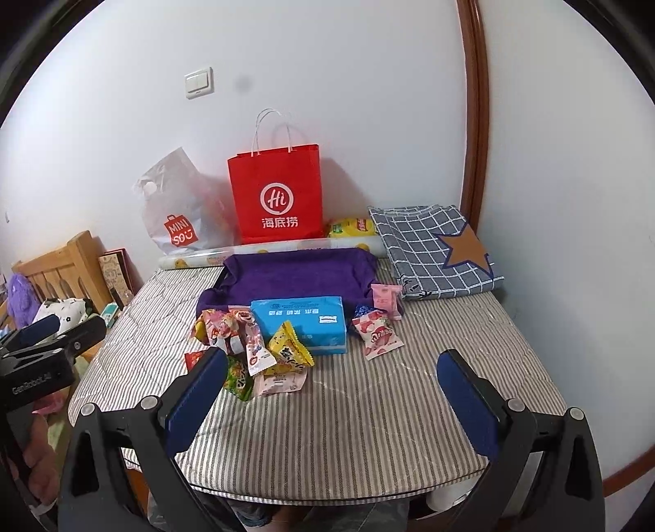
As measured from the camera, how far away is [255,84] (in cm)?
51.3

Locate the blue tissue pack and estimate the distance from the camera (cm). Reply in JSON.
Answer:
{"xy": [301, 323], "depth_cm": 36.5}

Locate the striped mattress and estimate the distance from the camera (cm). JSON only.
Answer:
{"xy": [369, 409], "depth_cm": 30.4}

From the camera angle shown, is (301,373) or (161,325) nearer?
(301,373)

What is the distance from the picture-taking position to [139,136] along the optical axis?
0.534m

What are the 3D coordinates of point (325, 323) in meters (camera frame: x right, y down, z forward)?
(-0.010, 0.066, 0.366)

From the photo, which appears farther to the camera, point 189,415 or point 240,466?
point 240,466

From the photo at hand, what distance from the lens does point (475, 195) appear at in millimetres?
666

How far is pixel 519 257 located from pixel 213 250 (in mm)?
800

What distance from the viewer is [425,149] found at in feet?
2.098

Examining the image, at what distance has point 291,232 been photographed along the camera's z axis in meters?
0.647

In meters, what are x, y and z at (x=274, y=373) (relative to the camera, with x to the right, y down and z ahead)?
(-0.080, 0.133, 0.329)

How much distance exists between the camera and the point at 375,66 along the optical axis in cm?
49.9

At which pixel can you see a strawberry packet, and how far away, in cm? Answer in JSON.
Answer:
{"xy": [377, 334], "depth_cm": 38.4}

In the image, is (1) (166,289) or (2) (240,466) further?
(1) (166,289)

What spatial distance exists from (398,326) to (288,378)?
214 millimetres

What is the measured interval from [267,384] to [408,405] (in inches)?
7.75

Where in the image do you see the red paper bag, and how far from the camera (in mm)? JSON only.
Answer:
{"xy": [278, 192], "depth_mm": 588}

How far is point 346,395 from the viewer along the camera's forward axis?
325 millimetres

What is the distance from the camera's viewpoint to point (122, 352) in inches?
14.48

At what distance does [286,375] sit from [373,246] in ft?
1.280
